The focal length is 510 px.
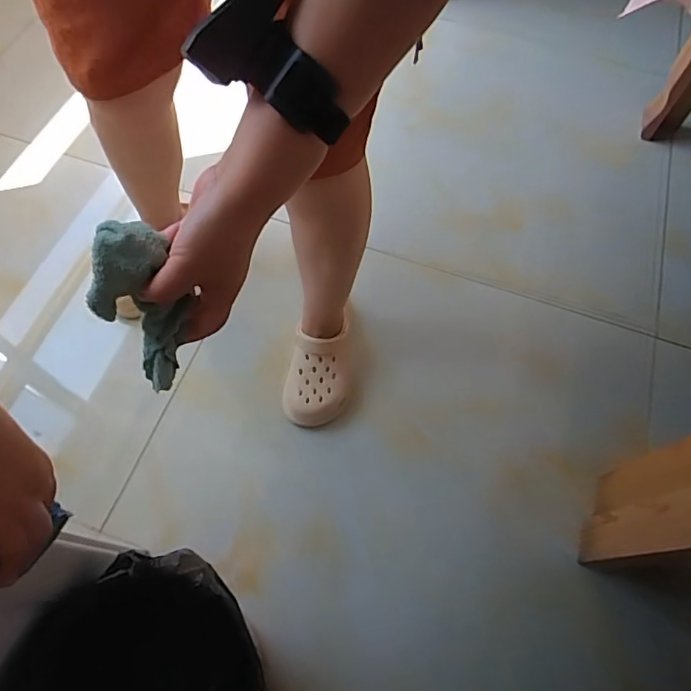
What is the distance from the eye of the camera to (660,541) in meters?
0.64

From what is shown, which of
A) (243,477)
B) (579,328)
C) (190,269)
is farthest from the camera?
(579,328)

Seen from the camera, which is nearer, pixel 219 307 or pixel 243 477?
pixel 219 307

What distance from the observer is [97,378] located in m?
0.96

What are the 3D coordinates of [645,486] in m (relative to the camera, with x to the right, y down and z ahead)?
(0.427, 0.201, 0.728)

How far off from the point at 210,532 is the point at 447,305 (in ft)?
2.72

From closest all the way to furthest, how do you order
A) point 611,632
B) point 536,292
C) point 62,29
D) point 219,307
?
point 219,307 < point 62,29 < point 611,632 < point 536,292

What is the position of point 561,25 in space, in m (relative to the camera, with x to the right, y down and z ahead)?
(0.626, -0.929, 1.483)

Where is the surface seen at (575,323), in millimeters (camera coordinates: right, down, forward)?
(529, -51, 1176)

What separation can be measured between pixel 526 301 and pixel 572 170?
41.8 centimetres

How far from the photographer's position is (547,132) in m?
1.46

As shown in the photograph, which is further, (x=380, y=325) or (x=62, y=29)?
(x=380, y=325)

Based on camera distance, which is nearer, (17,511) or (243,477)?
(17,511)

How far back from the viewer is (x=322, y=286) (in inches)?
28.41

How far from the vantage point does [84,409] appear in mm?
938

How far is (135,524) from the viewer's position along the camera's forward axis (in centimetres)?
79.1

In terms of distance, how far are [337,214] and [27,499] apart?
42.8 cm

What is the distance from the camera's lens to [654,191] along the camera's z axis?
1.18 meters

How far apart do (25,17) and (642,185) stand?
1534mm

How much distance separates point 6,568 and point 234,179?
33.0 cm

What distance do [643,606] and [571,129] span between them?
1201 millimetres

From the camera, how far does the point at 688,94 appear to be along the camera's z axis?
1123 mm

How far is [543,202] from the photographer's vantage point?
4.678 feet
